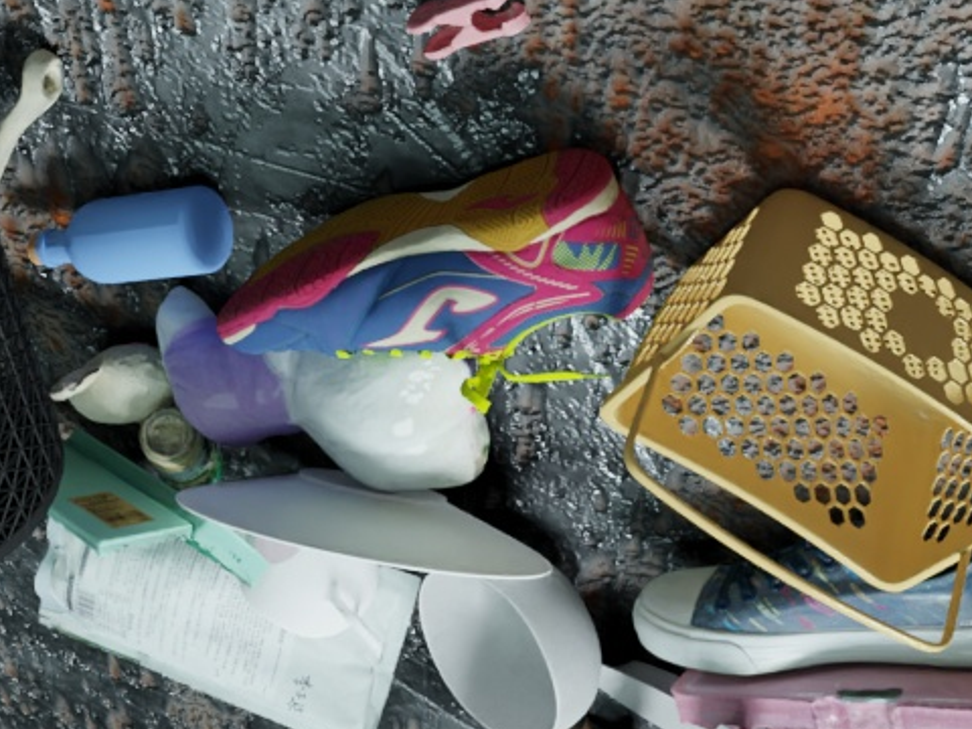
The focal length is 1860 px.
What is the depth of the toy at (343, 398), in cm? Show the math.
Edge pixels: (159, 352), (489, 442)
Physical size ≈ 19.8 cm
Size in pixels = sqrt((489 - 159)^2 + (442 - 352)^2) = 342 px
Distance = focal length * physical size / size in pixels = 1860 * 19.8 / 342 = 107.7 cm
